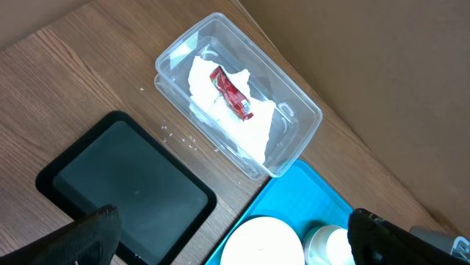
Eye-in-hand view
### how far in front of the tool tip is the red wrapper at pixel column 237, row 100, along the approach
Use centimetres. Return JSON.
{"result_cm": 43.6}

